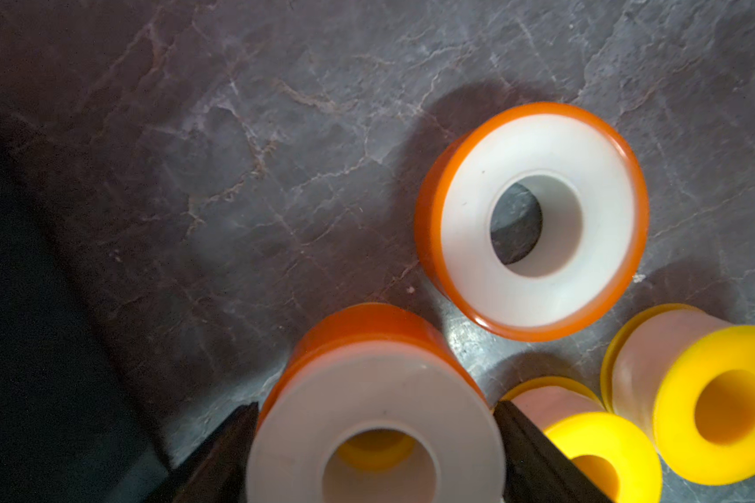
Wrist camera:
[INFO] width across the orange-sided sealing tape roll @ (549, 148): 6.9cm
